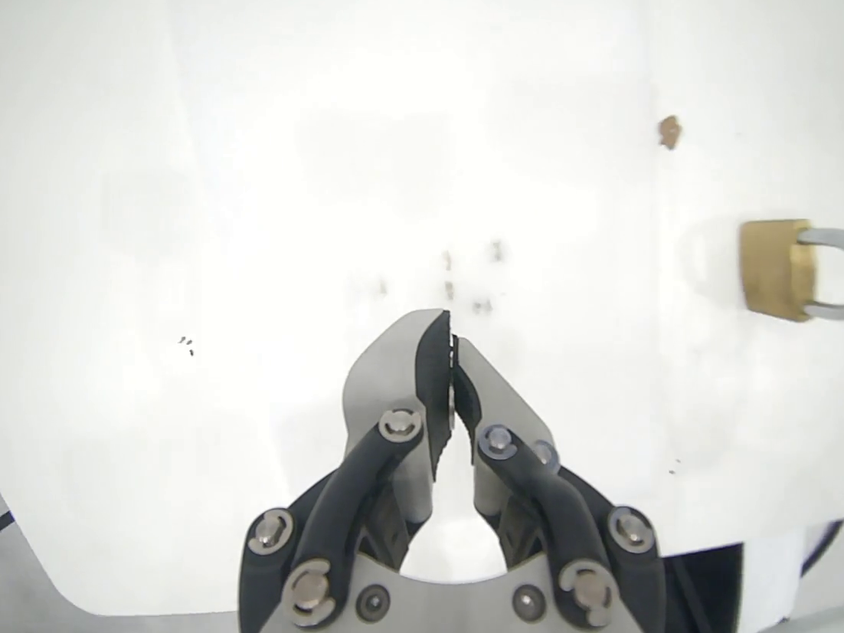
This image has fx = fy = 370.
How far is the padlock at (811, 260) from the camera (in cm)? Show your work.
Actual span ~ 3.9 cm
Opposite edges: (810, 224), (813, 317)
Span in pixels = sqrt((813 - 810)**2 + (317 - 224)**2) = 93 px
Depth = focal length * actual span / span in pixels = 370 * 3.9 / 93 = 15.5 cm
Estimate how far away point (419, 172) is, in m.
0.16
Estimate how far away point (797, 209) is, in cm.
17.3
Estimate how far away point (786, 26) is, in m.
0.15
